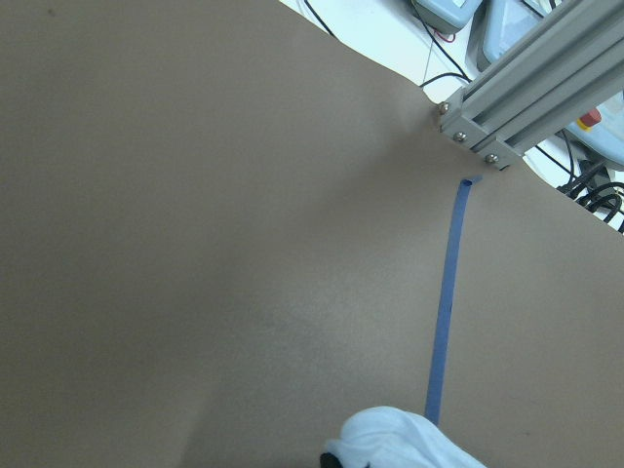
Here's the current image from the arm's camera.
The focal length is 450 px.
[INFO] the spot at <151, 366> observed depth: 196 millimetres
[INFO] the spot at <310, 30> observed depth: 332 millimetres
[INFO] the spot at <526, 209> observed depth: 366 millimetres
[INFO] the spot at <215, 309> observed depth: 219 millimetres
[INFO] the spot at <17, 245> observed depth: 191 millimetres
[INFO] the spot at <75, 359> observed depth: 184 millimetres
